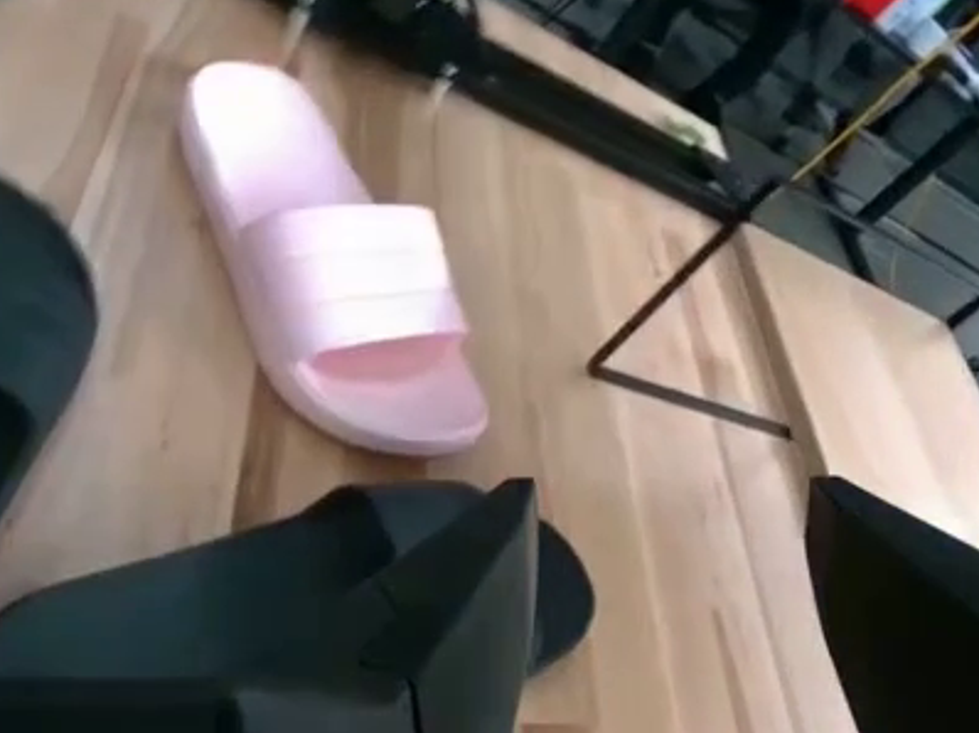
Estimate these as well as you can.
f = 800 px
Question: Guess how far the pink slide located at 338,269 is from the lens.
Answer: ~373 mm

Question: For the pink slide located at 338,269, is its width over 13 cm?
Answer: no

